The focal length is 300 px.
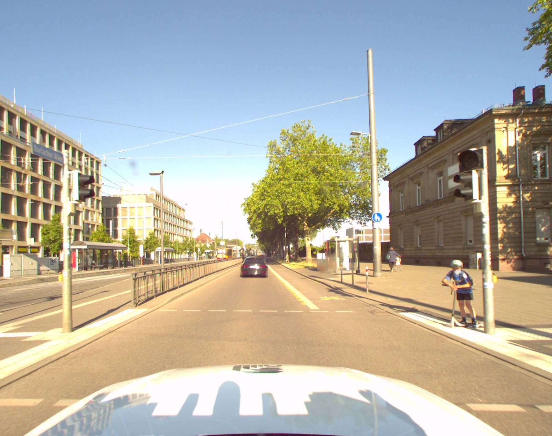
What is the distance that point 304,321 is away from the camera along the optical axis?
659 centimetres

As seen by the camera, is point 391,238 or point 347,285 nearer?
point 347,285

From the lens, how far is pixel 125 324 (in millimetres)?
6066

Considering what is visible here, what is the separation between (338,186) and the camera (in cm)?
3369

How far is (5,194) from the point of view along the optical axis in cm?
4128

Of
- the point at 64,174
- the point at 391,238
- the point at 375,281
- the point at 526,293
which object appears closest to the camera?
the point at 64,174

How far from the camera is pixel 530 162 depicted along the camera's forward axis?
20240 millimetres

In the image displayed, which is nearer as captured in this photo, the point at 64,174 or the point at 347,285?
the point at 64,174

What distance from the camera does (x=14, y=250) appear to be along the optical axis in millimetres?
41471

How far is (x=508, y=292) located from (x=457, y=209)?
45.7 feet

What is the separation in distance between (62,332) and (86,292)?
8.41 m

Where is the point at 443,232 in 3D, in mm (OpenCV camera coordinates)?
(13544, 1281, 25881)

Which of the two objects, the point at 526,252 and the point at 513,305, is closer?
the point at 513,305

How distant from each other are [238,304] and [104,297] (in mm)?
5413

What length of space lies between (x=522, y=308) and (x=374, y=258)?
32387mm

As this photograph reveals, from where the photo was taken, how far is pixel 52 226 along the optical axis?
42.3 m

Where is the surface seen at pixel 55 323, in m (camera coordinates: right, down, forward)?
(-4.90, 2.31, 6.15)

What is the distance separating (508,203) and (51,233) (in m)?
50.6

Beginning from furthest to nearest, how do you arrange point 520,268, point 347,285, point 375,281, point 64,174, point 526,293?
1. point 520,268
2. point 375,281
3. point 347,285
4. point 526,293
5. point 64,174

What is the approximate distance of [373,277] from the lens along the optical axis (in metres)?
17.2

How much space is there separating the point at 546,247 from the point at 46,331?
25.1 meters

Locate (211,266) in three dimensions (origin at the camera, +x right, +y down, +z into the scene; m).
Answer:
(-4.59, 3.41, 20.78)

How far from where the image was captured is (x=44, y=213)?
160 ft
